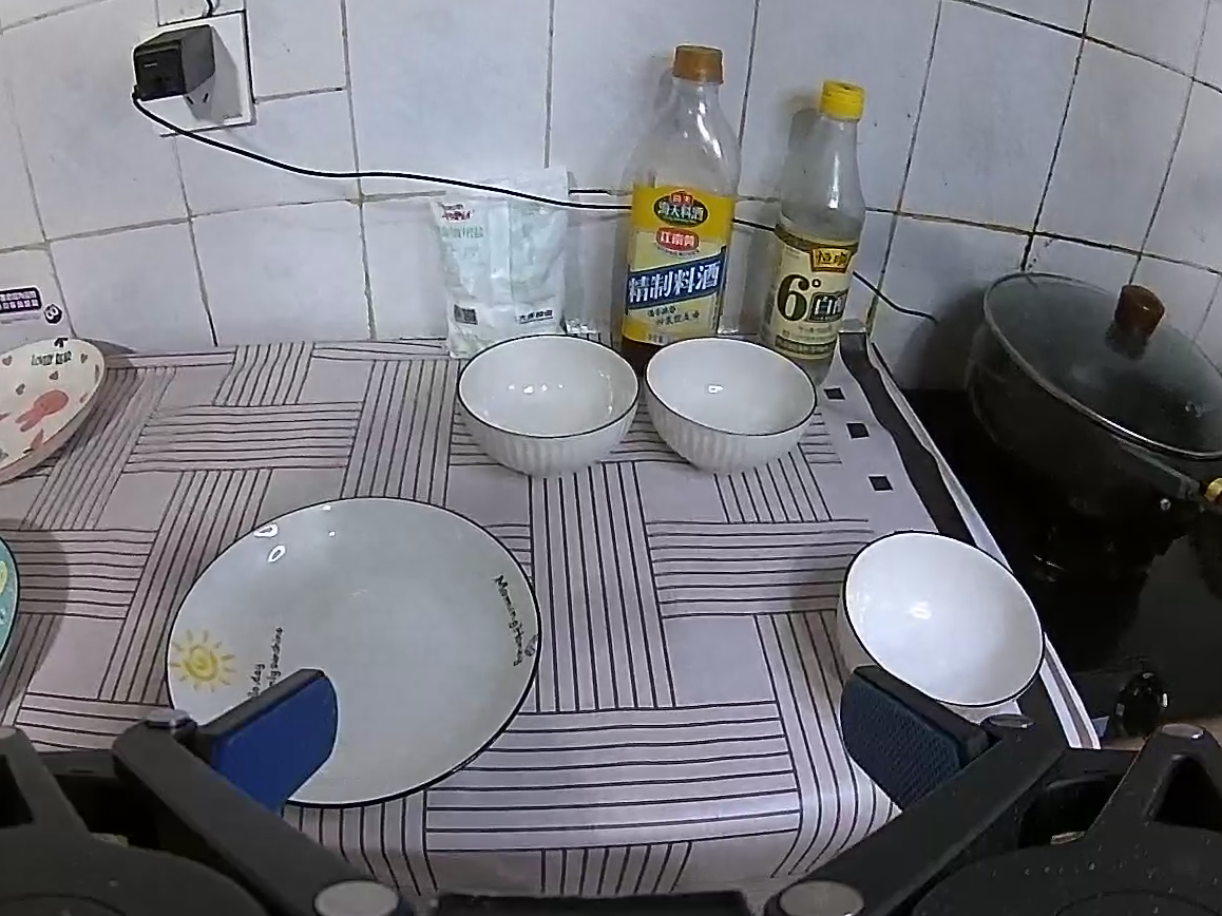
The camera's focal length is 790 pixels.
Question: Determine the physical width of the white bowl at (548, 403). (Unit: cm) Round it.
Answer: Width-wise, the white bowl at (548, 403) comes in at 12 centimetres.

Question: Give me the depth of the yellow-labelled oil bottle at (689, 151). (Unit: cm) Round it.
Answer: The distance between the lens and the yellow-labelled oil bottle at (689, 151) is 51 centimetres.

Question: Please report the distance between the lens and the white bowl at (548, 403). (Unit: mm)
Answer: The distance from the camera to the white bowl at (548, 403) is 551 millimetres.

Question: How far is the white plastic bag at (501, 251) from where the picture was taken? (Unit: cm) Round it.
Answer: In this image, the depth of the white plastic bag at (501, 251) is roughly 57 centimetres.

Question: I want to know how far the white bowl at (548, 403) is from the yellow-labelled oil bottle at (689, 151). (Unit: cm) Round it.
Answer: The real-world distance between the white bowl at (548, 403) and the yellow-labelled oil bottle at (689, 151) is approximately 21 centimetres.

